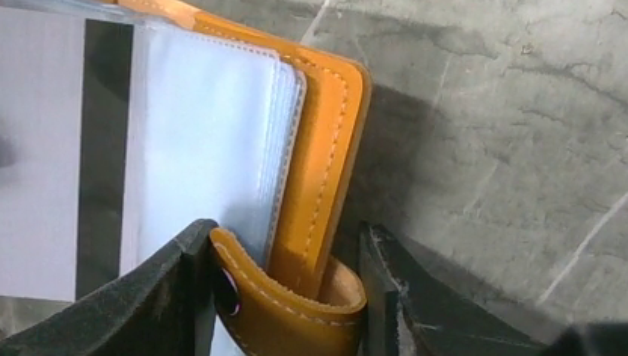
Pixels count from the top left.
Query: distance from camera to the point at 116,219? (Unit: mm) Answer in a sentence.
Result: Its depth is about 188 millimetres.
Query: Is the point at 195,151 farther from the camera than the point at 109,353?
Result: Yes.
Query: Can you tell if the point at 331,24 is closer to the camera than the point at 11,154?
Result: Yes.
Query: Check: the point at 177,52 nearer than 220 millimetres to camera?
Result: Yes.
